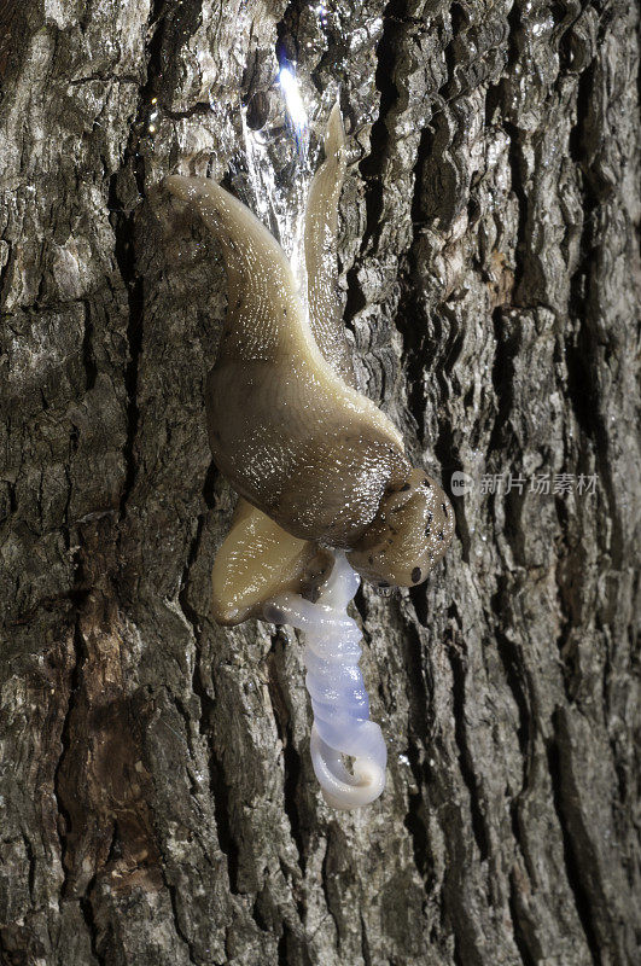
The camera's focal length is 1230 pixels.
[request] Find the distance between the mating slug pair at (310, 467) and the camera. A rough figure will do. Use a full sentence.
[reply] The mating slug pair at (310, 467) appears at a camera distance of 22 centimeters.
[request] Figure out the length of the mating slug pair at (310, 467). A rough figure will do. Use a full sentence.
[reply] In real life, the mating slug pair at (310, 467) is about 13 centimeters long.
